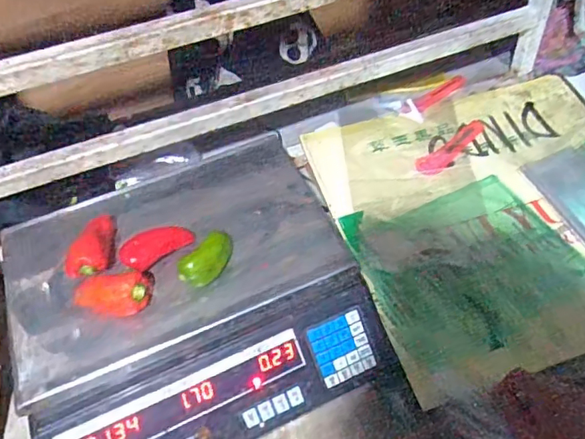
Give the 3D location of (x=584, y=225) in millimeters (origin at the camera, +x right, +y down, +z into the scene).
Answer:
(372, 7, 651)

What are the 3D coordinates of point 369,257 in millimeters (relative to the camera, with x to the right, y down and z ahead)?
(93, 46, 628)

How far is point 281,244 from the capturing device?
548 millimetres

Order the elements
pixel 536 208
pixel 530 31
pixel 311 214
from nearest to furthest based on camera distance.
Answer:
1. pixel 311 214
2. pixel 536 208
3. pixel 530 31

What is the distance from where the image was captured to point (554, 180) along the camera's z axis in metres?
0.694

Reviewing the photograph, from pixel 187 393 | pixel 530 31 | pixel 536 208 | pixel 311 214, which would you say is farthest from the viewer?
pixel 530 31

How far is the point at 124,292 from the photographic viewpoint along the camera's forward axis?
50.3 cm

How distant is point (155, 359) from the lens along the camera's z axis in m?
0.499

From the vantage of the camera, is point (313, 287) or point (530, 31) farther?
point (530, 31)

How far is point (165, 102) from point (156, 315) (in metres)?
0.620

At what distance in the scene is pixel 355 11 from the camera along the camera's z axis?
95.1cm

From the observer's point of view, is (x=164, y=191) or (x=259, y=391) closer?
(x=259, y=391)

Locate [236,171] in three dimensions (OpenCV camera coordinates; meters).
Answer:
(-0.065, -0.056, 0.613)

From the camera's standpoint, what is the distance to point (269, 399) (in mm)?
527

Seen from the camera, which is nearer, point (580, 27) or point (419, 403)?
point (419, 403)

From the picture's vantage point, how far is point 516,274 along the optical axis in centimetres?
60.9

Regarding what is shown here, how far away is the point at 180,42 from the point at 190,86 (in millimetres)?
459

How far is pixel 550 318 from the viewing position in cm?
57.2

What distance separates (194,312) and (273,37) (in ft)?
2.129

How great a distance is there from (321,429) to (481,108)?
529mm

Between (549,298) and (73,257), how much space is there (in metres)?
0.518

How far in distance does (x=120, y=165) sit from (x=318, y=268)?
36.3cm

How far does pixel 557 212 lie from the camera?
66.5 centimetres
